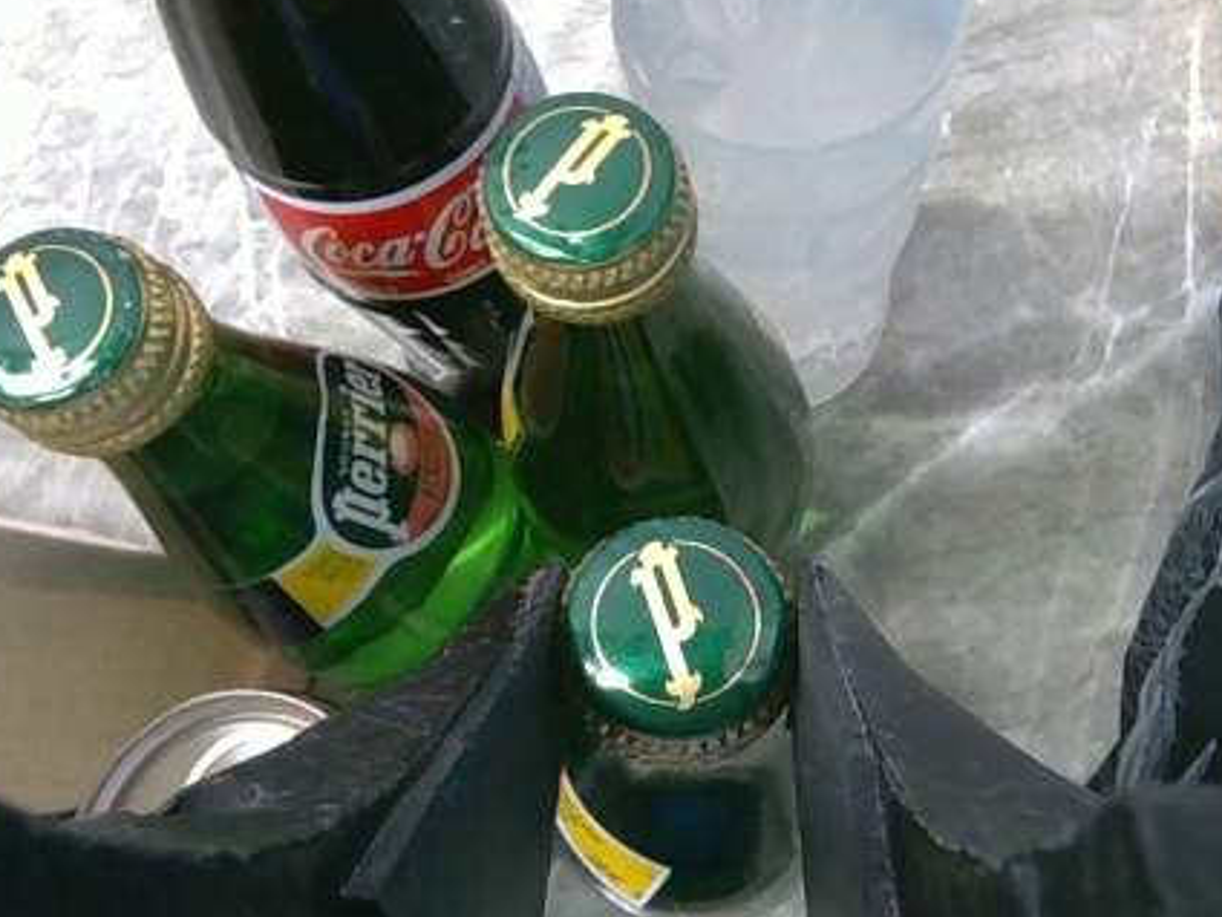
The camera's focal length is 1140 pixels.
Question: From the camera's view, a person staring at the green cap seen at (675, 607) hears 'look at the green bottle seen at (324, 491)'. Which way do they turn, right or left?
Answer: left

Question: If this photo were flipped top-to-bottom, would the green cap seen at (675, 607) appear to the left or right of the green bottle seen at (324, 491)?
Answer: right

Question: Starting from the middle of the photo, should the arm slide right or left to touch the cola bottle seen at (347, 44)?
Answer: left

